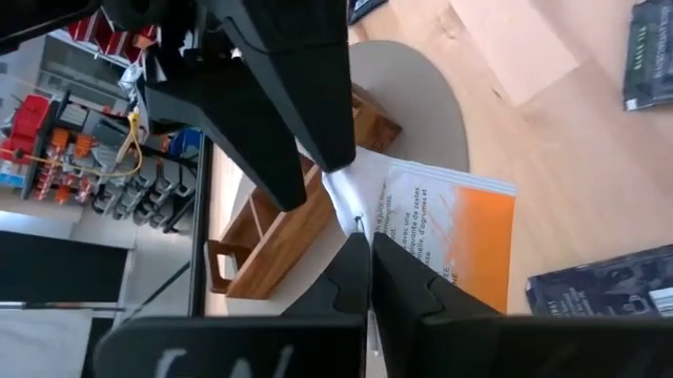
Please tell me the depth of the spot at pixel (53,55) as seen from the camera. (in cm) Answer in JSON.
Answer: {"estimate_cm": 417.2}
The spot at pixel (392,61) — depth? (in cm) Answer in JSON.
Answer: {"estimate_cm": 32.6}
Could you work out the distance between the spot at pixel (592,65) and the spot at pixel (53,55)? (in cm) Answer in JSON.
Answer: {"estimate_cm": 566.2}
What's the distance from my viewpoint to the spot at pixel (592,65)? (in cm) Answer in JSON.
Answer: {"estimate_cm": 19.3}
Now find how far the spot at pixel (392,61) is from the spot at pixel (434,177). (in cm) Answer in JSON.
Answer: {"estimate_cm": 24.8}
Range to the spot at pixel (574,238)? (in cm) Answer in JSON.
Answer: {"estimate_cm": 17.7}
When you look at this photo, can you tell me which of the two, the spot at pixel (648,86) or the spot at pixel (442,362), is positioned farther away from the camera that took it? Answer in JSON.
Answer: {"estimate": "spot at pixel (648,86)"}
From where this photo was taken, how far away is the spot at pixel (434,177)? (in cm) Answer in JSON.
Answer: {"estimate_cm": 11.0}
